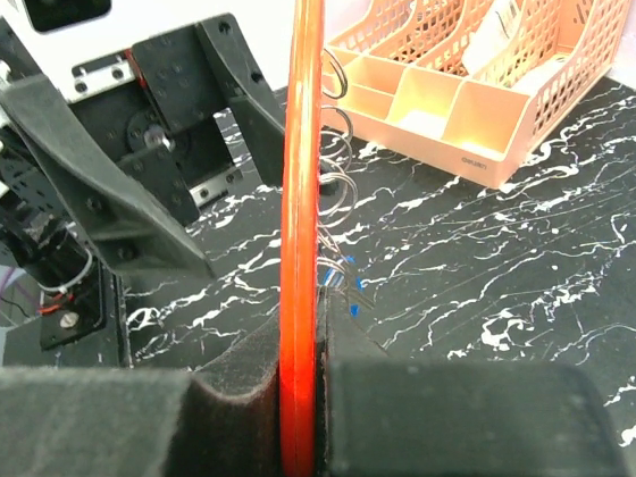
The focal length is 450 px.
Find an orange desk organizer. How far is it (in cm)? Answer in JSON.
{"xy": [479, 126], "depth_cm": 54.6}
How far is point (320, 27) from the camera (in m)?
0.093
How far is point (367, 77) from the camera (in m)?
0.613
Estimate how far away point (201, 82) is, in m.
0.258
